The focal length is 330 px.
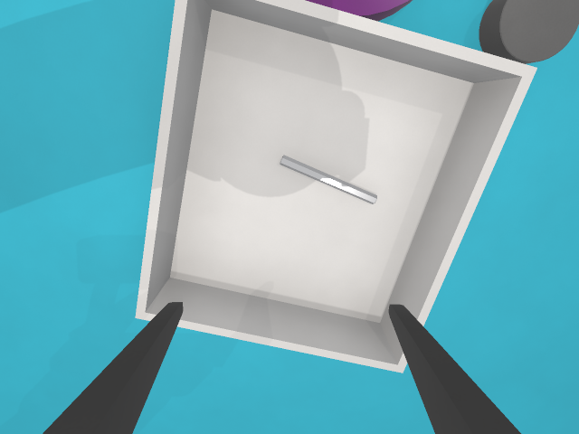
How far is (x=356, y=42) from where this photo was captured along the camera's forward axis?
0.565ft

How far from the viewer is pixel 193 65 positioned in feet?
0.574

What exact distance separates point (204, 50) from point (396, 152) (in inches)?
5.07

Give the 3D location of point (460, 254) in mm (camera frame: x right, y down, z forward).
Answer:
(120, 26, 234)

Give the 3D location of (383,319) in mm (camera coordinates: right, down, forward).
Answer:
(68, 75, 243)

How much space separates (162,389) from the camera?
0.270 m

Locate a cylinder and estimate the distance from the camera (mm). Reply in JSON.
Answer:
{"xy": [527, 28], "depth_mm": 172}

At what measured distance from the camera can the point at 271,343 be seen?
0.202 metres

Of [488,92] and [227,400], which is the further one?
[227,400]

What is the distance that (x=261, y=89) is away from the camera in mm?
197

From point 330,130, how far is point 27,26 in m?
0.183

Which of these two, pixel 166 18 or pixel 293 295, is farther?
pixel 293 295

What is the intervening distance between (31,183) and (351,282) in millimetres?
224

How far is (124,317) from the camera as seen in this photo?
249 mm

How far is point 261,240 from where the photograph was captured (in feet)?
0.744

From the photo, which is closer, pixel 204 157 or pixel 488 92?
pixel 488 92

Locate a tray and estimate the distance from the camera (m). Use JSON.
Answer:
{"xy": [335, 120], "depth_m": 0.203}

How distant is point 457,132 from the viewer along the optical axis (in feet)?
0.662

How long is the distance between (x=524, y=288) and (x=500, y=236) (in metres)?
0.048
